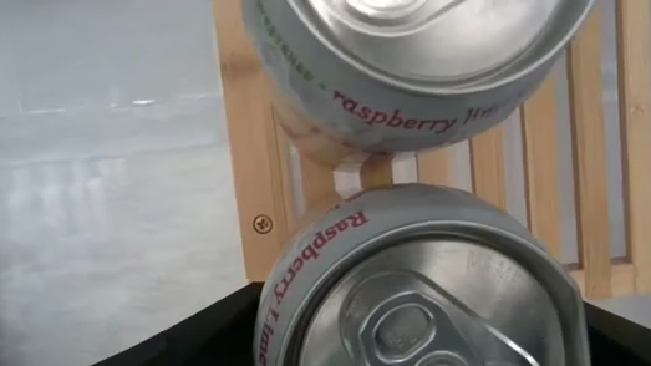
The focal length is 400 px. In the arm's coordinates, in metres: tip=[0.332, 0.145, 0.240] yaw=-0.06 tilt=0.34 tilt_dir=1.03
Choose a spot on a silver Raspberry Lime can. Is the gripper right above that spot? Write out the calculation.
Silver Raspberry Lime can: pixel (423, 336)
Spot straight below the gripper: (389, 298)
Error right in the picture ≈ -0.005 m (measured in the arm's xy plane; from this camera angle, the point appears right of the landing spot)
Error up in the picture ≈ 0.003 m
Picture right, in the arm's axes = (cos(yaw), sin(yaw)) = (cos(-0.06), sin(-0.06)) = (0.998, -0.060)
Picture up, in the arm's axes = (-sin(yaw), cos(yaw)) = (0.060, 0.998)
Move = error right · picture right + error up · picture up = -0.005 · (0.998, -0.060) + 0.003 · (0.060, 0.998) = (-0.005, 0.003) m
New position = tip + move = (0.332, 0.145) + (-0.005, 0.003) = (0.327, 0.148) m
Length of the move = √((-0.005)² + 0.003²) = 0.006 m
Lined up (within 0.02 m)? 0.006 < 0.02, so yes
